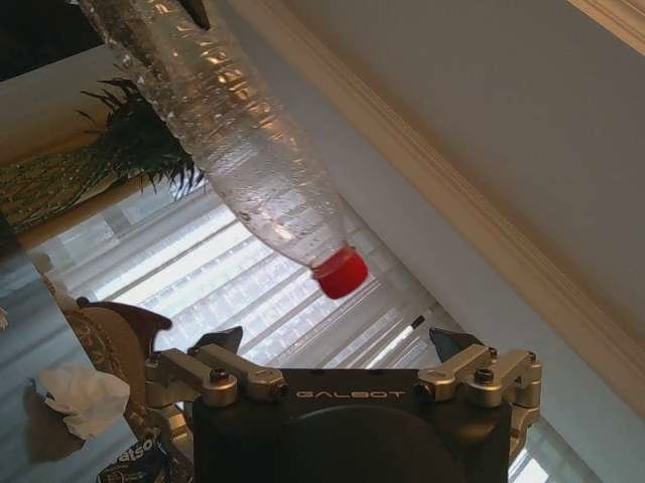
1. Which is at a greater distance from the camera, the surface at 557,274 or the surface at 209,325?
surface at 209,325
2. Measure the straight-line distance from the surface at 607,332 to the surface at 557,274. (Unit: m) Digits only.
0.29
3. Can you tell if the surface at 607,332 is more than 2.2 m away from the camera?
Nope.
